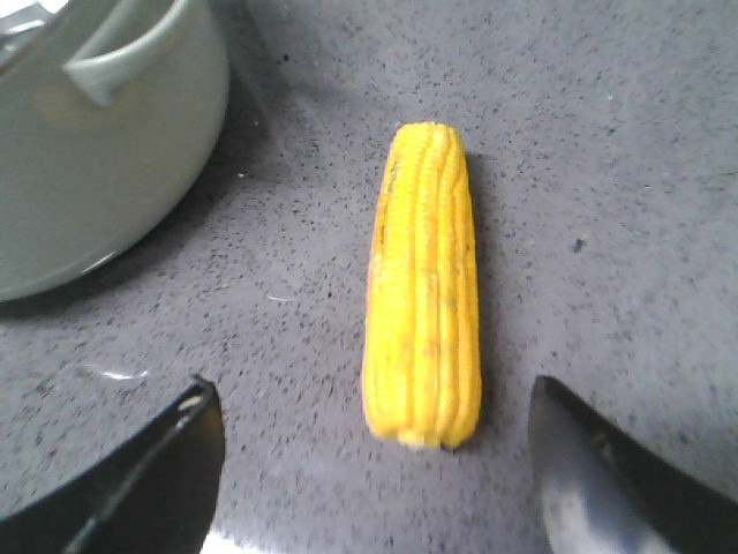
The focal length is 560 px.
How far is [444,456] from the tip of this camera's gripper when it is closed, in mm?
146

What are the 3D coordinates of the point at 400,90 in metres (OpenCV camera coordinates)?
(0.017, -0.107, 0.349)

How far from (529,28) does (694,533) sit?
34.5 centimetres

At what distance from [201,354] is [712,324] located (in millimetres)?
244

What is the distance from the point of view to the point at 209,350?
29.1 cm

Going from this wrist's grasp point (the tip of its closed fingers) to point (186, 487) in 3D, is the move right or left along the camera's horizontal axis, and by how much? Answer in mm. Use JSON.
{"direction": "left", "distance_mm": 33}

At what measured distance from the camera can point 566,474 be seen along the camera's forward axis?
9.7 centimetres

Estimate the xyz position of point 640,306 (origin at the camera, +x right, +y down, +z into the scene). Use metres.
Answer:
(0.125, 0.019, 0.266)

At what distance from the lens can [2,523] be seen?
7.1 centimetres

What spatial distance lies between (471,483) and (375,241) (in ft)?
0.373

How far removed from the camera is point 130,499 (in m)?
0.078

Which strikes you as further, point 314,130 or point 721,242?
point 314,130

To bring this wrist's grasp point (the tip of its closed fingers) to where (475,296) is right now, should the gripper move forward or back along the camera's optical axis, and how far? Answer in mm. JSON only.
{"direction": "forward", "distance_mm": 133}

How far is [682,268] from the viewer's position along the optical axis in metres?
0.271

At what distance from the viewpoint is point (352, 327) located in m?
0.284

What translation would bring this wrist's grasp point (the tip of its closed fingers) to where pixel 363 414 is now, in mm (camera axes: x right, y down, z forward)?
(-5, 38, 147)

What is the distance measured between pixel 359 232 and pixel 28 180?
0.155 metres

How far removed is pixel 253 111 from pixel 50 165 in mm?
144

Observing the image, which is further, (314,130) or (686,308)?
(314,130)

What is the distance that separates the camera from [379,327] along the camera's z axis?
23.5cm

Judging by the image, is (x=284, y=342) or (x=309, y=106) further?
(x=309, y=106)

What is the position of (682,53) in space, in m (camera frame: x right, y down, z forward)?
(0.177, -0.121, 0.327)

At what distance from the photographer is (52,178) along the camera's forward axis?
247 mm

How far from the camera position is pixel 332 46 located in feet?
1.233

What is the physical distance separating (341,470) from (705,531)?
0.206 metres

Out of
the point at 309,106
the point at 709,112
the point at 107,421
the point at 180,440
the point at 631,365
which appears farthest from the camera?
the point at 309,106

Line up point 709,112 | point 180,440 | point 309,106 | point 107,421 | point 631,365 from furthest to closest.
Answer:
point 309,106, point 709,112, point 107,421, point 631,365, point 180,440
